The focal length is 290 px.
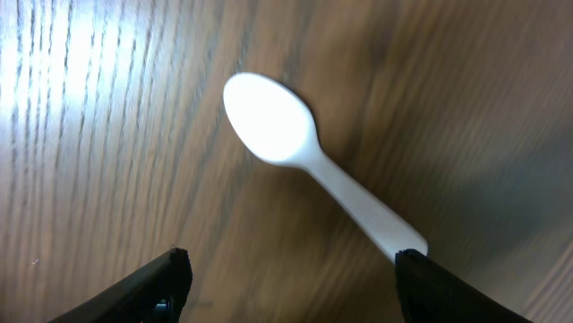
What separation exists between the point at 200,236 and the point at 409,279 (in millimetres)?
113

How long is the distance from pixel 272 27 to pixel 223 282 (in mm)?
143

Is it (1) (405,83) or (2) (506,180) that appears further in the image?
(2) (506,180)

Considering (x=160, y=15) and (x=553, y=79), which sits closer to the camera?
(x=160, y=15)

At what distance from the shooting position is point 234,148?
0.487 ft

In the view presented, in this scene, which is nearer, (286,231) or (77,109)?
(77,109)

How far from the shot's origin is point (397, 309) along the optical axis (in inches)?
8.16

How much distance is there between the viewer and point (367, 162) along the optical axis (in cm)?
16.4

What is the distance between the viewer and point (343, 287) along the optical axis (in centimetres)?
19.2

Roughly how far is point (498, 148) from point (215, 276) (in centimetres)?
18.9

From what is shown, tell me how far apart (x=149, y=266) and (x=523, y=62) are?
0.680 ft

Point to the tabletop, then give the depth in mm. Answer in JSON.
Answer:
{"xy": [89, 135], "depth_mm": 134}

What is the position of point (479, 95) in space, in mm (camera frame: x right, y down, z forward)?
(108, -38, 164)

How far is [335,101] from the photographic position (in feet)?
0.49

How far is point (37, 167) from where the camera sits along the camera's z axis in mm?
134

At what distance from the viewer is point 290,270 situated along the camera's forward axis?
0.18 meters

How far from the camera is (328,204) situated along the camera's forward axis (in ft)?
0.55

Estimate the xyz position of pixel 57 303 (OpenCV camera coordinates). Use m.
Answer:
(-0.128, 0.078, 0.159)
